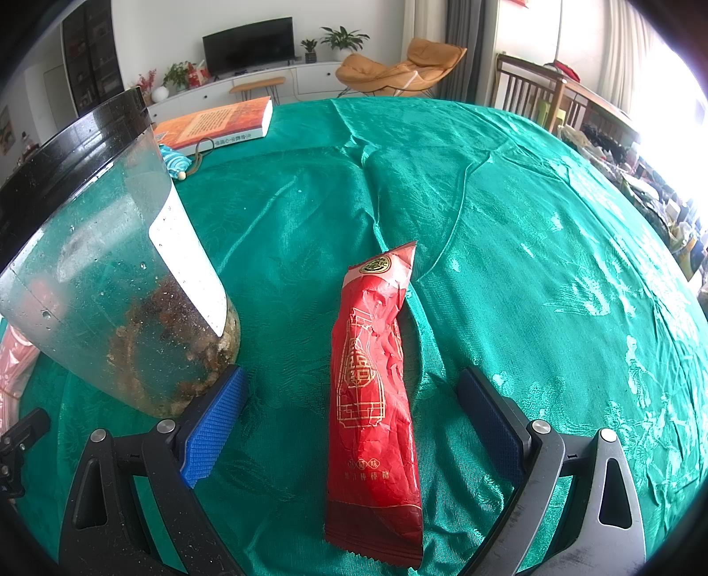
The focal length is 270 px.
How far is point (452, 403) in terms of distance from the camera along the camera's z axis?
105 mm

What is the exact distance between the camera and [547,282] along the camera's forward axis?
14.4 cm

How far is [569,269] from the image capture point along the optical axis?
15.1 centimetres

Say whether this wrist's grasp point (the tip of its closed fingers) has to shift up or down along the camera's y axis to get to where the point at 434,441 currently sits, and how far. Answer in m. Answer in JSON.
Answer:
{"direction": "down", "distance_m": 0.023}

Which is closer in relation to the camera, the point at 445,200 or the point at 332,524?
the point at 332,524

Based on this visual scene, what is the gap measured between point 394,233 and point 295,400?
0.11 meters

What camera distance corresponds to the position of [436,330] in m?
0.12

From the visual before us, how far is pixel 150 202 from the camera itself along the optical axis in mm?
56

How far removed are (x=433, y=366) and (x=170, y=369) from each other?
0.353 ft

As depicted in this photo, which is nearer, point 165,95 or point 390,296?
point 390,296

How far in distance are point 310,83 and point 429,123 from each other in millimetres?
2416

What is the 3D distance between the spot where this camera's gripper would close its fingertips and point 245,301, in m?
0.07

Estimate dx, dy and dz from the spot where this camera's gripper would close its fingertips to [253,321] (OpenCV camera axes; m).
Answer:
(-0.050, -0.023, 0.002)

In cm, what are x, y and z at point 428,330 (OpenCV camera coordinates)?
(3.6, 1.7, 12.2)

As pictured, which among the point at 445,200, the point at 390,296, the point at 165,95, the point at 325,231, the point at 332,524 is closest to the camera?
the point at 332,524

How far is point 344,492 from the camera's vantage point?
0.07m

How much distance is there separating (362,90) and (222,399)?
189.8 centimetres

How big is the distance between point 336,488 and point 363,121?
1.219ft

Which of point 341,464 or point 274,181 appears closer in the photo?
point 341,464

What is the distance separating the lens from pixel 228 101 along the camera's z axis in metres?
1.92

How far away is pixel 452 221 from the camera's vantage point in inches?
6.82

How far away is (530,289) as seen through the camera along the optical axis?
141 mm

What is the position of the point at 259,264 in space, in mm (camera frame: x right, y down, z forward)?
(-53, -17, 154)

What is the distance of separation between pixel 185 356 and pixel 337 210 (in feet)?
0.44

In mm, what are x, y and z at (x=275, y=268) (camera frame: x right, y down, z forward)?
(-43, -14, 151)

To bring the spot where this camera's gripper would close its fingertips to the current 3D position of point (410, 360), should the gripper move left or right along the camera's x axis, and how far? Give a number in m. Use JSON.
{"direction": "right", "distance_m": 0.025}

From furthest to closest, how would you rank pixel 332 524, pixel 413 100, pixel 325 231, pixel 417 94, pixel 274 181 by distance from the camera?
pixel 417 94 → pixel 413 100 → pixel 274 181 → pixel 325 231 → pixel 332 524
